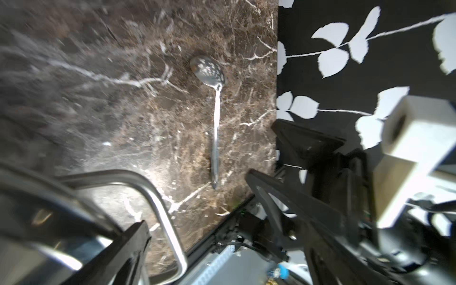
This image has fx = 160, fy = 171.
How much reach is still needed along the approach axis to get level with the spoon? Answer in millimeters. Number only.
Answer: 273
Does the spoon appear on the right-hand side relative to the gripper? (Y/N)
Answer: N
